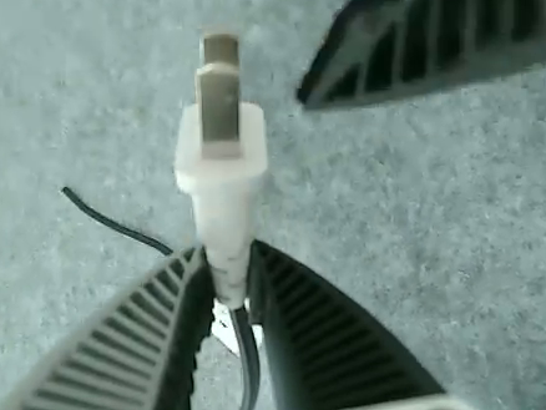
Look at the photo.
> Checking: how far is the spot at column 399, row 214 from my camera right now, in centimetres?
I'd say 27.8 cm.
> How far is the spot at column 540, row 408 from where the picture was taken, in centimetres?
Approximately 26.9 cm.
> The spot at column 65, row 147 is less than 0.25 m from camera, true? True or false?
false
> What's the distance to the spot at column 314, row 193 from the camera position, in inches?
It's roughly 11.5 in from the lens.
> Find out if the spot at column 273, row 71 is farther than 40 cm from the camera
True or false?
false
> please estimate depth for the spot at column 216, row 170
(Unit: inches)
Looks like 3.8 in.
